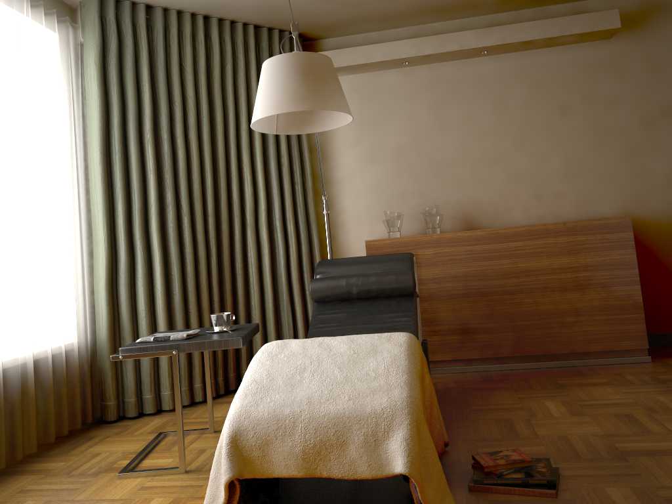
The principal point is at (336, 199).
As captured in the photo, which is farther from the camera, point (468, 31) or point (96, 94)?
point (468, 31)

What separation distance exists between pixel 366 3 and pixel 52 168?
2.21 meters

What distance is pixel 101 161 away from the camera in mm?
3333

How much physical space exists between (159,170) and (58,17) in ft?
3.46

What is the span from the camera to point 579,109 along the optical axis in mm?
4124

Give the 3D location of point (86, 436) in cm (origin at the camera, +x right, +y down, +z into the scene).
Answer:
(-129, 123, 301)

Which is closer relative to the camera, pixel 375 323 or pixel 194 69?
pixel 375 323

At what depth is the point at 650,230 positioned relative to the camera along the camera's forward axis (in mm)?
3988

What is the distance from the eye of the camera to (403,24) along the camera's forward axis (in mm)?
4314

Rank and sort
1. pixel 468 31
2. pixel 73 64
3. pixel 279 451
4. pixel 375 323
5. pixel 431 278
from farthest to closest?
1. pixel 468 31
2. pixel 431 278
3. pixel 73 64
4. pixel 375 323
5. pixel 279 451

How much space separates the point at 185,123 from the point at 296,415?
7.91 feet

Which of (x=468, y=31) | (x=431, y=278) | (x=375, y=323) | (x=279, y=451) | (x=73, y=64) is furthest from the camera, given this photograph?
(x=468, y=31)

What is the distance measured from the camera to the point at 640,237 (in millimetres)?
3994

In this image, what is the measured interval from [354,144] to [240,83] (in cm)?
96

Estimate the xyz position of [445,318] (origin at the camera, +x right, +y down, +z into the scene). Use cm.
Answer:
(71, 77, 374)

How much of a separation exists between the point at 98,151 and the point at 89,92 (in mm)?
364

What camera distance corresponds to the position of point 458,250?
3.76m

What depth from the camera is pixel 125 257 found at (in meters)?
3.34

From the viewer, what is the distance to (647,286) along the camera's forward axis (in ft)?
13.0

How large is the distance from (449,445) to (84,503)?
4.68 ft

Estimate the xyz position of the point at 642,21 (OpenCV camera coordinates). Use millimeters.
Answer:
(2165, -1263, 4099)

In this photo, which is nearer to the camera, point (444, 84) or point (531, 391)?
point (531, 391)

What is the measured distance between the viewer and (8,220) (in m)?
2.69
